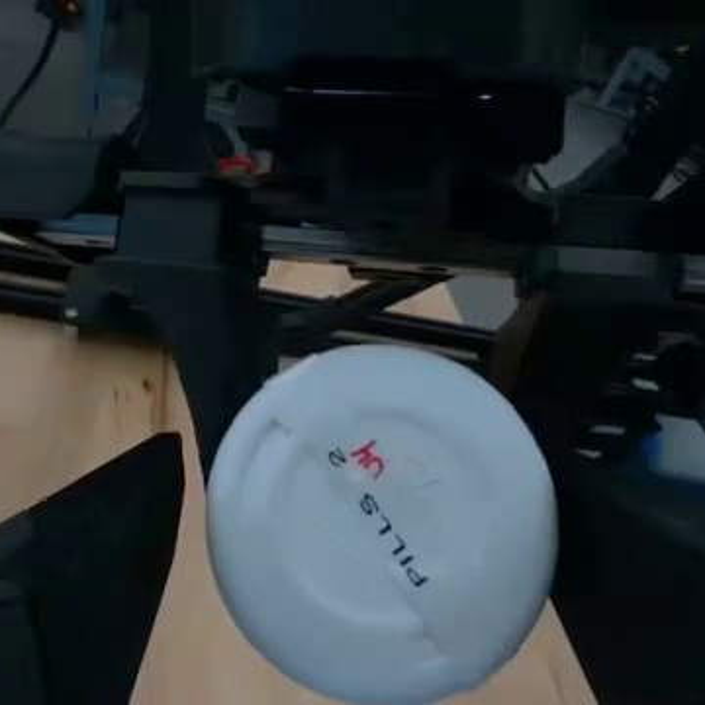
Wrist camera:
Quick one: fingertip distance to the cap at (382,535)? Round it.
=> 2 centimetres.
